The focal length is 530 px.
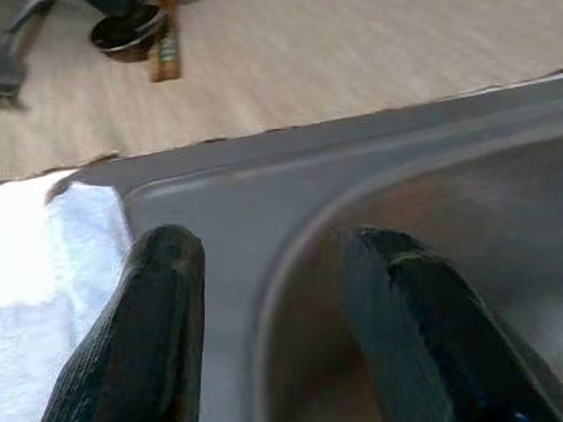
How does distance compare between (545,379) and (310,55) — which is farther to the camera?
(310,55)

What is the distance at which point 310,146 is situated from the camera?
0.721ft

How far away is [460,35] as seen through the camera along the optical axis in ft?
1.04

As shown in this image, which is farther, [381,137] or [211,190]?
[381,137]

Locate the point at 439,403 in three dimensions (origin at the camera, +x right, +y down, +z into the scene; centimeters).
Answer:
(1.9, 2.3, 6.6)

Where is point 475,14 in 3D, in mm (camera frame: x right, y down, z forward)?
(121, -124, 341)

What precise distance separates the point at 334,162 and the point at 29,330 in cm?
12.9

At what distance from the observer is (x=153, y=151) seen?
0.21 metres

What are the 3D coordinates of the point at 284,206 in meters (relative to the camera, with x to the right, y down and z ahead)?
(0.000, -0.002, 0.193)

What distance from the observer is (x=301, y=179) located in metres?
0.21

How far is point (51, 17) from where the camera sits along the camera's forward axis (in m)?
0.29

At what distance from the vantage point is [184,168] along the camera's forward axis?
200mm

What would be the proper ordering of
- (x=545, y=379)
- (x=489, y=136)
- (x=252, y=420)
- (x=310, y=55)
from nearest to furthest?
1. (x=545, y=379)
2. (x=252, y=420)
3. (x=489, y=136)
4. (x=310, y=55)

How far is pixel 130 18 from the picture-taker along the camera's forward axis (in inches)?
11.08

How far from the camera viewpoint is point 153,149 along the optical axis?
20.8 cm

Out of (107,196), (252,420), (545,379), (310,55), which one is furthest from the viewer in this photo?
(310,55)

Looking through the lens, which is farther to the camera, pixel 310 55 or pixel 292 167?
pixel 310 55

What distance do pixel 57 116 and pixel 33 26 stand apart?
0.310 ft

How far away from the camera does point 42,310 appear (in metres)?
0.15

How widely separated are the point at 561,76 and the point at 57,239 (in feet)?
0.88

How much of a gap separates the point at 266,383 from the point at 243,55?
0.18 meters

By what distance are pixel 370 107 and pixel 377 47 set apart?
6.4cm
